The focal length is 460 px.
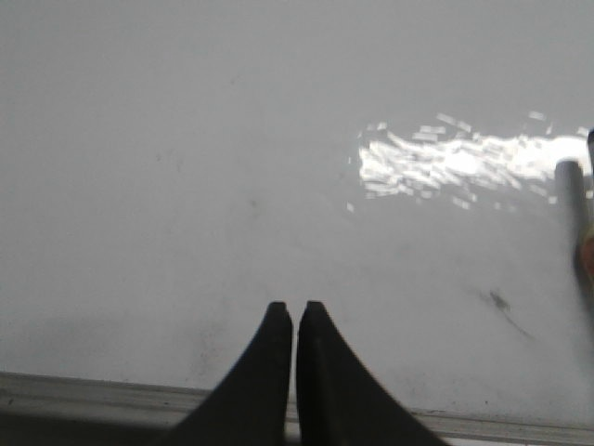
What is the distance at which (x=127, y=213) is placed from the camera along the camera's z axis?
27.2 centimetres

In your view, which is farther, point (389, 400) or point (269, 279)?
point (269, 279)

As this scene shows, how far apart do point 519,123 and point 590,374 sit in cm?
14.4

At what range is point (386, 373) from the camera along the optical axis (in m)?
0.23

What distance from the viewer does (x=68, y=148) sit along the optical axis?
29.0 centimetres

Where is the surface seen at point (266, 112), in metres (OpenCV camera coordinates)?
(-0.020, -0.059, 0.292)

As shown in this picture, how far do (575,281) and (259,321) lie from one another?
168 millimetres

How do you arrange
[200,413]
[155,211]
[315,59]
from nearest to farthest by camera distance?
[200,413], [155,211], [315,59]

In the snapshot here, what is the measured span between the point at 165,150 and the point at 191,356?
12.4cm

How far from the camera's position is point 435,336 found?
23.8 cm

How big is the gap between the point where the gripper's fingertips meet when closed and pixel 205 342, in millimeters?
142

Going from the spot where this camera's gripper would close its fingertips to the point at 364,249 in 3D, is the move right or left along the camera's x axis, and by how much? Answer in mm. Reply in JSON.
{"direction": "right", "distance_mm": 38}

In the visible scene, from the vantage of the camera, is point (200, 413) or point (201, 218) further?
point (201, 218)

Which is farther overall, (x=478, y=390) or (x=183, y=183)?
(x=183, y=183)

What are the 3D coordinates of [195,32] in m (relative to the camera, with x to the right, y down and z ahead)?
(-0.071, -0.119, 0.319)

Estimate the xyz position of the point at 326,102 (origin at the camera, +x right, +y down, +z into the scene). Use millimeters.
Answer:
(18, -65, 293)

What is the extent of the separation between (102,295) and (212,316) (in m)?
0.06

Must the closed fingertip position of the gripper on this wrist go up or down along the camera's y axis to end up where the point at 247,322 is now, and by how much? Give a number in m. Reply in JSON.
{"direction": "down", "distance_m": 0.030}

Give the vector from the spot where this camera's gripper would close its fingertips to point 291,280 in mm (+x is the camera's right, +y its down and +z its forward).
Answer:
(-3, 9, 137)

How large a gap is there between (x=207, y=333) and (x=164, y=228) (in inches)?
2.61

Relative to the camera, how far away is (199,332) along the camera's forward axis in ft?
0.81

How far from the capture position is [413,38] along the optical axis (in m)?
0.31

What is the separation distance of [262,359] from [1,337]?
230mm

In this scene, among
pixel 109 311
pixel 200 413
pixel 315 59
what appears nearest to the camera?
pixel 200 413

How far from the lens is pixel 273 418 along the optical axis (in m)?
0.07

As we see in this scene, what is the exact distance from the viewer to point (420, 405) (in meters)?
0.23

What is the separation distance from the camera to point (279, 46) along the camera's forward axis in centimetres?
31.1
